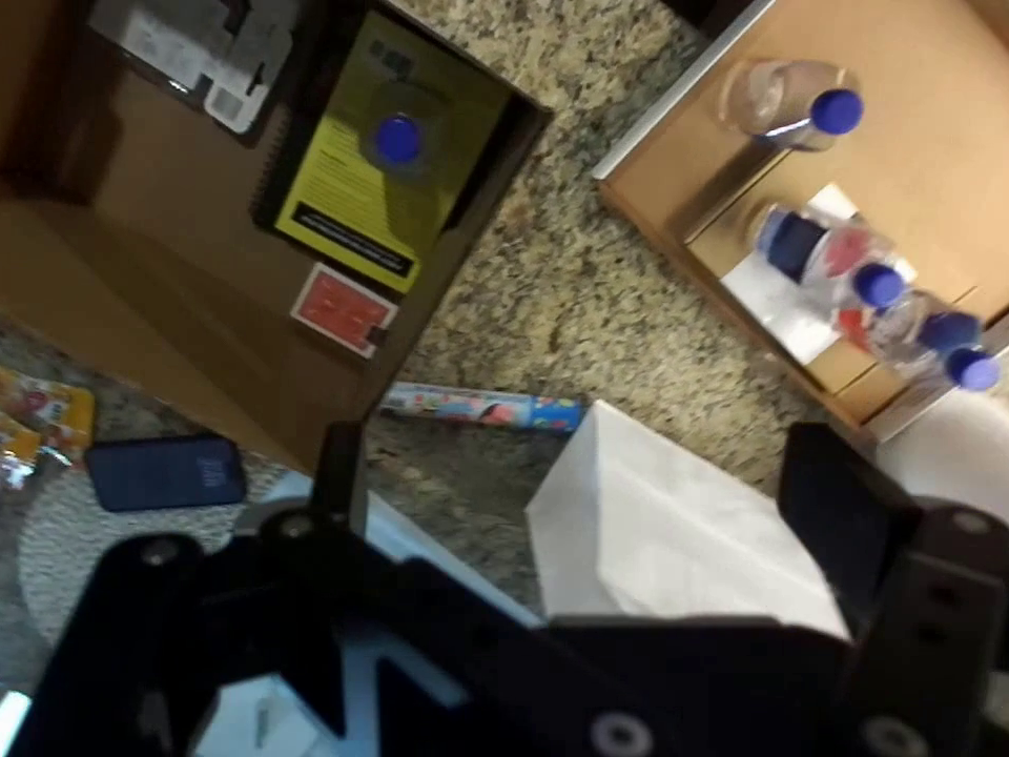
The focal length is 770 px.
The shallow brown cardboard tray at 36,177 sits 74 centimeters from the camera.
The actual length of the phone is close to 15 centimeters.
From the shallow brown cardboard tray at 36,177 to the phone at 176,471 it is 31 centimeters.
